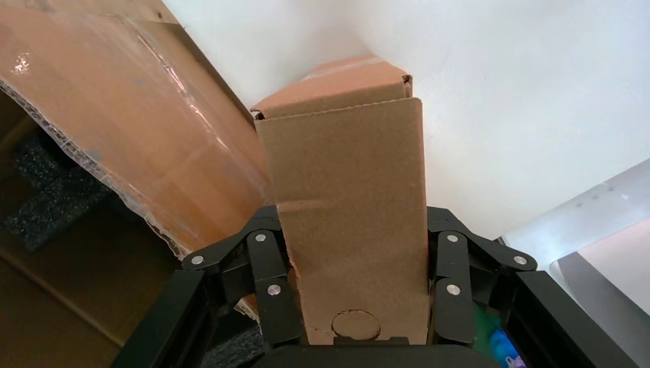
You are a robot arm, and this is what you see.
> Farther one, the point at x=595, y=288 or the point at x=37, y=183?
The point at x=595, y=288.
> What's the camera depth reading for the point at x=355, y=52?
11.9in.
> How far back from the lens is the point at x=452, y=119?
13.5in.
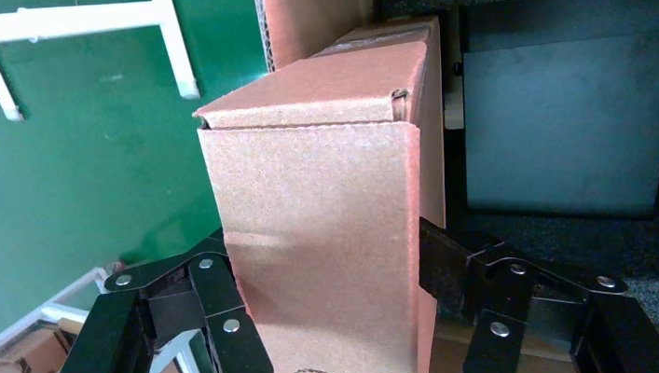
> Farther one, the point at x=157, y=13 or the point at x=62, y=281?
The point at x=62, y=281.
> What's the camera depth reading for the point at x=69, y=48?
50.8in.
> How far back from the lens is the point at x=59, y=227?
72.7in.
